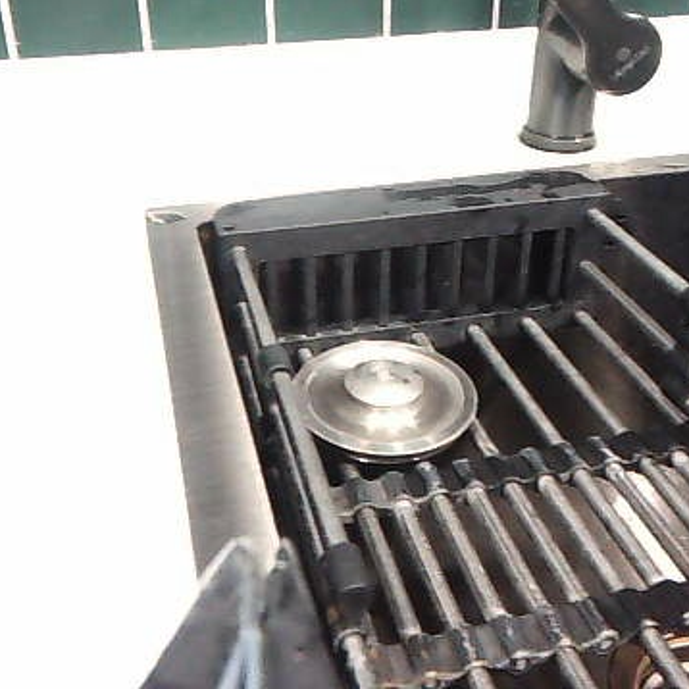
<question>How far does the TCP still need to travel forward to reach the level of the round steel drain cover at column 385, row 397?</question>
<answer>9.7 in</answer>
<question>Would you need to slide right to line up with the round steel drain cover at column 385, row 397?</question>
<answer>Yep</answer>
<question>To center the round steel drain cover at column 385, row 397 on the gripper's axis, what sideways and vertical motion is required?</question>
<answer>1.0 in to the right and 7.1 in down</answer>
